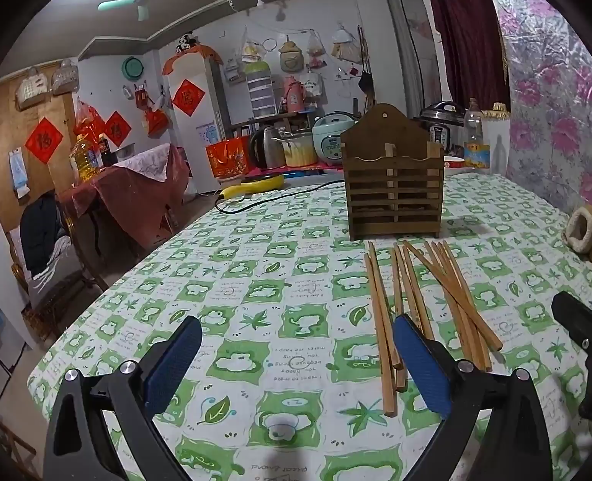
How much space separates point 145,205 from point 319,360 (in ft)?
5.59

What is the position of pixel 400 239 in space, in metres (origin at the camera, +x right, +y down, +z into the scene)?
(0.151, -0.002, 0.318)

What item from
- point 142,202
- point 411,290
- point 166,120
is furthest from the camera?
point 166,120

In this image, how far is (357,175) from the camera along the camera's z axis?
0.992ft

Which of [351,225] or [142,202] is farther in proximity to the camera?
[142,202]

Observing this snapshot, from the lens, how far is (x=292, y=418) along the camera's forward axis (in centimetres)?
11.9

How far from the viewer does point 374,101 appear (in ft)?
6.60

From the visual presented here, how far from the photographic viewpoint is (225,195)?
642mm

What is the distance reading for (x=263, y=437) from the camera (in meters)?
0.11

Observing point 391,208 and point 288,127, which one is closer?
point 391,208

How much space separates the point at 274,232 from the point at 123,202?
4.468ft

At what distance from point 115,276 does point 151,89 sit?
2366 mm

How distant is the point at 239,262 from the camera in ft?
1.06

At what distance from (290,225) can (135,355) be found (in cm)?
32.2

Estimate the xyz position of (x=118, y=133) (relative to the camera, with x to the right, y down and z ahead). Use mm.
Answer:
(-1984, -1229, 1873)

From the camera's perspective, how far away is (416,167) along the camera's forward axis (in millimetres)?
280

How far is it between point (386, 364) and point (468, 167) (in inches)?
33.54

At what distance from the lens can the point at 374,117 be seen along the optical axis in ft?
1.03

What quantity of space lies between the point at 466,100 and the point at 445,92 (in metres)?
0.28

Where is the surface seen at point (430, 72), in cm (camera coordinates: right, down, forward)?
(109.1, -139.4, 132.8)

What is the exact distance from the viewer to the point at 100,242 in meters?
1.59

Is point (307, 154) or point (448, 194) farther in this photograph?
point (307, 154)

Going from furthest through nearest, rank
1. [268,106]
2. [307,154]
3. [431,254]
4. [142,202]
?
[268,106]
[142,202]
[307,154]
[431,254]
